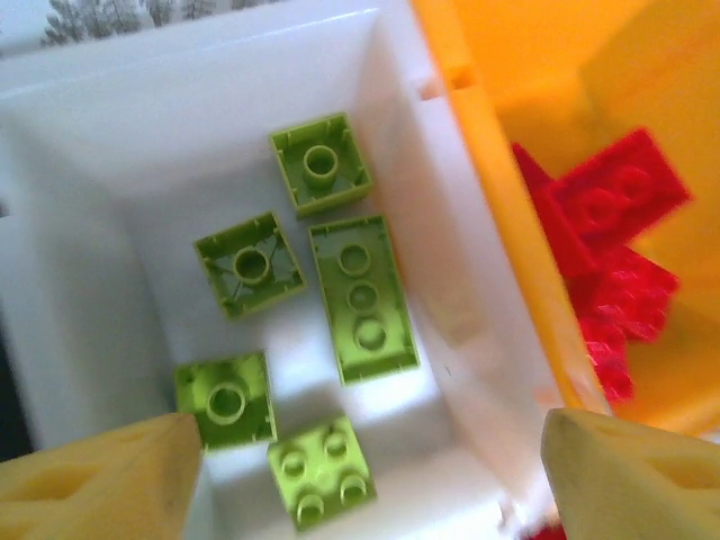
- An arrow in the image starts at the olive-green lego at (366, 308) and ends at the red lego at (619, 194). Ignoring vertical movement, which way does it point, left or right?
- Right
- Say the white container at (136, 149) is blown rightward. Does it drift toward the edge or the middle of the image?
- The middle
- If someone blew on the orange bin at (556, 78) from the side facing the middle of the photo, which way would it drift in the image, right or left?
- Right
